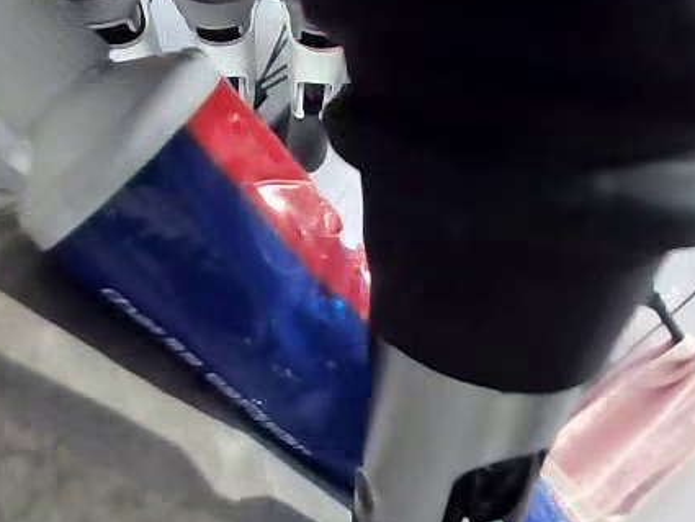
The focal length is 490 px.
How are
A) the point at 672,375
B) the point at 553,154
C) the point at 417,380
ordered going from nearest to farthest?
1. the point at 553,154
2. the point at 417,380
3. the point at 672,375

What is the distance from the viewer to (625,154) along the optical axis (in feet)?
0.163

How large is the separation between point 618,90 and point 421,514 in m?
0.072

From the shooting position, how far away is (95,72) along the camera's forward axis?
0.081m

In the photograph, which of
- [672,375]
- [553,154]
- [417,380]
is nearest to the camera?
[553,154]

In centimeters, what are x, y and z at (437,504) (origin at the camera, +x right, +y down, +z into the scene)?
(1.5, 4.0, 8.4)

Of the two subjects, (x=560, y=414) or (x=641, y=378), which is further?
(x=641, y=378)

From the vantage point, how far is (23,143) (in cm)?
8.2

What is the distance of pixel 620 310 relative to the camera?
0.066 metres

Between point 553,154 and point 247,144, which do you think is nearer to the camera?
point 553,154

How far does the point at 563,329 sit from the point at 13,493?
0.074 meters

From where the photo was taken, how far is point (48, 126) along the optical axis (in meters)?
0.079

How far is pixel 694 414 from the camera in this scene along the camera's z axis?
2.895ft

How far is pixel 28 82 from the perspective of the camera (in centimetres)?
7.9

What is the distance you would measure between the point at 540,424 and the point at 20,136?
0.097 meters

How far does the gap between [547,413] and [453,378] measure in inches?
0.61

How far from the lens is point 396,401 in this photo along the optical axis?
0.254 ft

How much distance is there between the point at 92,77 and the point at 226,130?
25 mm

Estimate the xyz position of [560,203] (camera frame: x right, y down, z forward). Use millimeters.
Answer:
(22, -6, 52)

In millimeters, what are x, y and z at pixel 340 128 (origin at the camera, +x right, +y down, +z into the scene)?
(-1, -17, 63)

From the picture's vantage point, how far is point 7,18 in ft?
0.250

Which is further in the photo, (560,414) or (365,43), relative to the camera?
(560,414)

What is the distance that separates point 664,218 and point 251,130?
2.44 inches
